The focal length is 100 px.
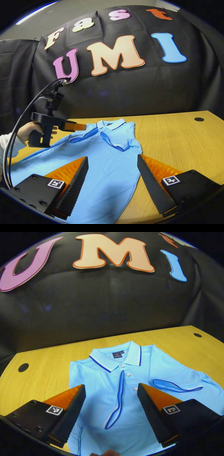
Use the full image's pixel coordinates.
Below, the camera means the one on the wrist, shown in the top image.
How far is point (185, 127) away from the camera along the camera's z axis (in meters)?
0.343

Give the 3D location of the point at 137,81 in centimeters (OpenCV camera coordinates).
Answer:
(15.5, -21.3, 57.0)

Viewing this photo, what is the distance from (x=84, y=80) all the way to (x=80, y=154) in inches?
22.41

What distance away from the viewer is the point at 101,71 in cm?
61.2

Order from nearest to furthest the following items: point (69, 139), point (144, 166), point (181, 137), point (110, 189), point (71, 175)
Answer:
point (71, 175) → point (144, 166) → point (110, 189) → point (181, 137) → point (69, 139)

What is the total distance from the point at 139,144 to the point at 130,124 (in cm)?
19.7

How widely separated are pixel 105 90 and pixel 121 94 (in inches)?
4.35

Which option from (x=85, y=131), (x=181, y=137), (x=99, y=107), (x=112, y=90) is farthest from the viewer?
(x=99, y=107)

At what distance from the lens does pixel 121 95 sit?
632 mm

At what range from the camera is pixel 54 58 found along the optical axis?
669mm

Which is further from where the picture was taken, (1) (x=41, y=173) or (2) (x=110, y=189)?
(1) (x=41, y=173)

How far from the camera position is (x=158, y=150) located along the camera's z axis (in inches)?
10.14

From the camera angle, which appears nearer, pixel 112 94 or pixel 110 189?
pixel 110 189

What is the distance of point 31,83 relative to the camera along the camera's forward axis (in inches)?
30.35

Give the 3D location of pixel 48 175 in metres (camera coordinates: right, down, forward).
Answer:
(-0.072, 0.081, 0.072)

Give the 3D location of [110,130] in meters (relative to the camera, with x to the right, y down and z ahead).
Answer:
(-0.007, 0.100, 0.465)

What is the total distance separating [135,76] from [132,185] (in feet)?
1.965

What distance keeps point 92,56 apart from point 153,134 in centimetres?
66.1

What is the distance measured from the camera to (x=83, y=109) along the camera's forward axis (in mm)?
755

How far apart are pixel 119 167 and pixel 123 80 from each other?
540 mm

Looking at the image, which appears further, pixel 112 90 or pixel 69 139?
pixel 112 90

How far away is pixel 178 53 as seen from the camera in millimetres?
413

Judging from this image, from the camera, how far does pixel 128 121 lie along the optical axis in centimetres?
56.3
